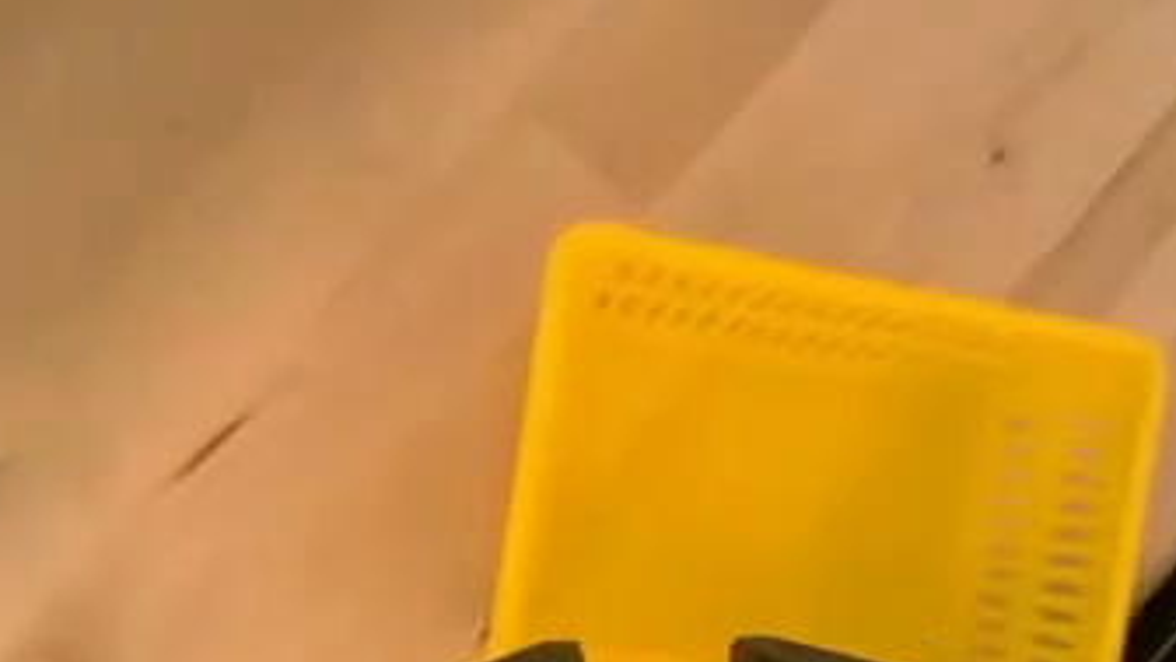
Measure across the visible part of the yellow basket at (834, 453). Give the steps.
Actual size ≈ 15.6 cm
Edge pixels: (519, 467), (1130, 566)
Apparent size = √((1130 - 519)² + (566 - 467)²) = 619 px
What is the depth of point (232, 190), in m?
0.30
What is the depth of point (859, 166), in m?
0.33
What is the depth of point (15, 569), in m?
0.30
